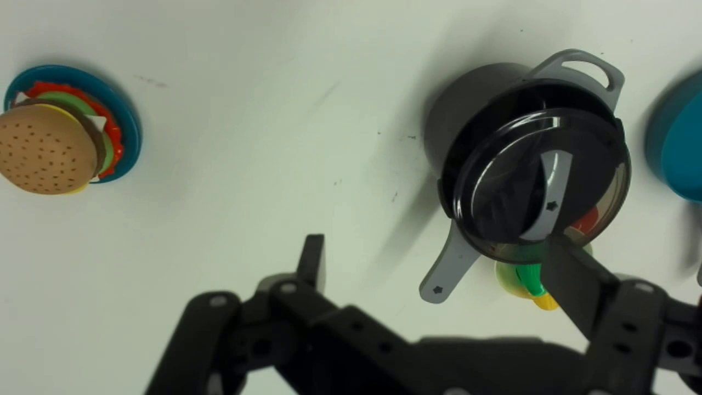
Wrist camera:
[INFO] range the black lid @ (509, 191) to the spot at pixel (414, 231): 142 millimetres
[INFO] farther object (the spot at pixel (508, 280) | the black lid @ (509, 191)): The spot at pixel (508, 280)
[INFO] the spot at pixel (414, 231) depth estimate: 381 millimetres
[INFO] camera range to the spot at pixel (422, 239): 386 millimetres
